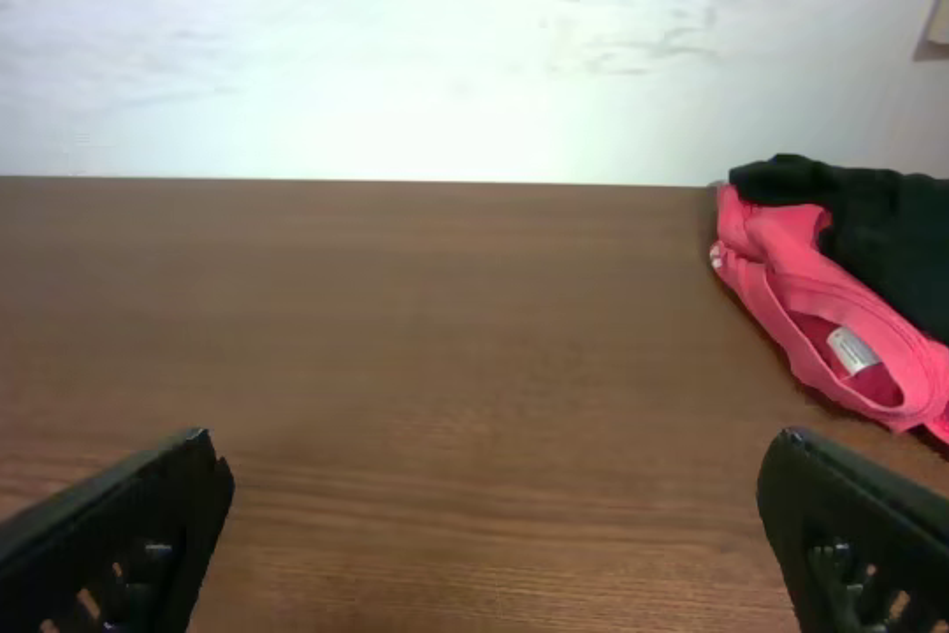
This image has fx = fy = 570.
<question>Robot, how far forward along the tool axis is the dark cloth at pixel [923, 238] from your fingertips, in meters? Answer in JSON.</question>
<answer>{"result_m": 0.274}</answer>
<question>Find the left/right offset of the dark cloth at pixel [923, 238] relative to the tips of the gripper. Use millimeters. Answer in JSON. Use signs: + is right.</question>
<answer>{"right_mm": 271}</answer>
